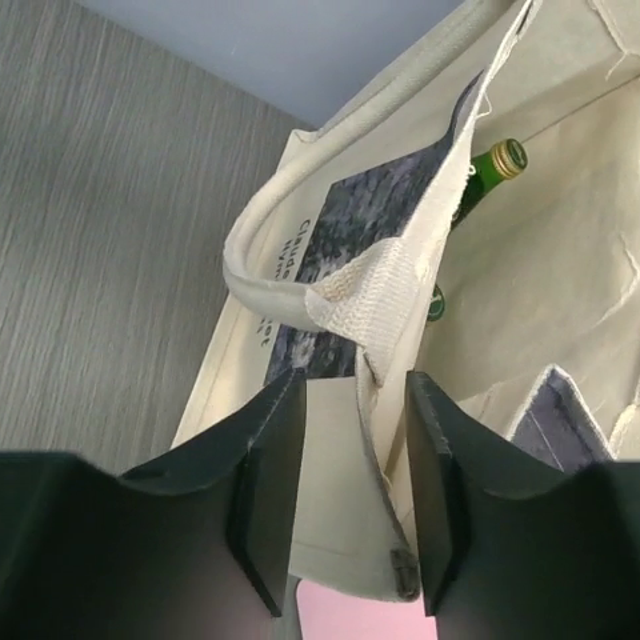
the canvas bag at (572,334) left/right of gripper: right
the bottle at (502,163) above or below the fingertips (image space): above
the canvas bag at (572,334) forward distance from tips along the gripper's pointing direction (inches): 4.3
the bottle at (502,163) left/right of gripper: right
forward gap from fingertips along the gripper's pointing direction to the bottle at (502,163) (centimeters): 25.0
